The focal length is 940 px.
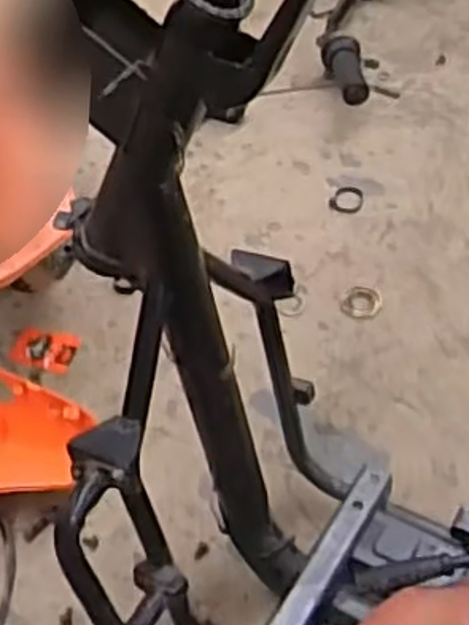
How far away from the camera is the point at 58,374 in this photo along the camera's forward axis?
1.037 meters

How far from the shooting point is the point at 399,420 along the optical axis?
3.246 ft

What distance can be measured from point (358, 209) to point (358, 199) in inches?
0.64

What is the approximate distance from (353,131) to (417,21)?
0.281 meters

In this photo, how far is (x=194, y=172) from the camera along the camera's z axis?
123.7 centimetres

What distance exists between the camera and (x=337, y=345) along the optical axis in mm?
1056

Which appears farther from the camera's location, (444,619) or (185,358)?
(185,358)

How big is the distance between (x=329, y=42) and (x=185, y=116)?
858 millimetres

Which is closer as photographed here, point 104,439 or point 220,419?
point 104,439

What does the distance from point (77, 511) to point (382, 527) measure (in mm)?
332

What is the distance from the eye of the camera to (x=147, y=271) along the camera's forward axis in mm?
640

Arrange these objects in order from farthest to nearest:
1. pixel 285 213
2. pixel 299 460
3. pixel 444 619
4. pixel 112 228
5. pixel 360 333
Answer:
pixel 285 213, pixel 360 333, pixel 299 460, pixel 112 228, pixel 444 619

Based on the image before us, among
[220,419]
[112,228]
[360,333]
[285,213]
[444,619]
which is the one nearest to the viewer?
[444,619]

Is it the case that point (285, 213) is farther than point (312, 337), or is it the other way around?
point (285, 213)

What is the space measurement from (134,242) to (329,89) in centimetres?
75.6

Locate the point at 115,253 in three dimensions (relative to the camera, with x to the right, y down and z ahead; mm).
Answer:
(-82, -40, 643)

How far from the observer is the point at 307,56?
1.342 metres

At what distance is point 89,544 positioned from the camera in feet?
2.953

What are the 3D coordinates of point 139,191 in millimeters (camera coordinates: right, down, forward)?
(-62, -78, 603)

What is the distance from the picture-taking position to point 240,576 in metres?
0.890

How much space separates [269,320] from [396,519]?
0.223 m

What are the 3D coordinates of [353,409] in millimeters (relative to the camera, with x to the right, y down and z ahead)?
(124, 101, 1002)

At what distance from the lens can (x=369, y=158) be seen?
124.8 centimetres
